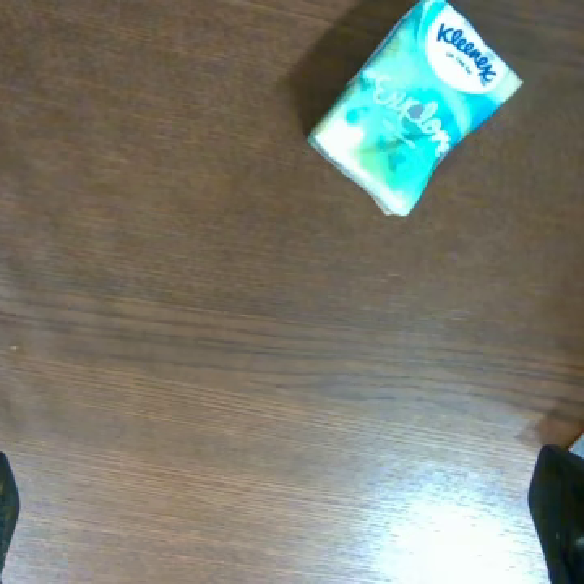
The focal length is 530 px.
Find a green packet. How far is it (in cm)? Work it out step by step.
Pixel: (432, 83)
Opposite edges: (351, 177), (476, 35)
Apparent size = √((476 − 351)² + (177 − 35)²) = 189 px
True size ≈ 7.4 cm
Depth = focal length × true size ÷ apparent size = 530 × 7.4 ÷ 189 = 20.8 cm
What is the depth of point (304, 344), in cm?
26.4
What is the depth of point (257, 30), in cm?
23.0
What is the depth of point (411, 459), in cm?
28.1
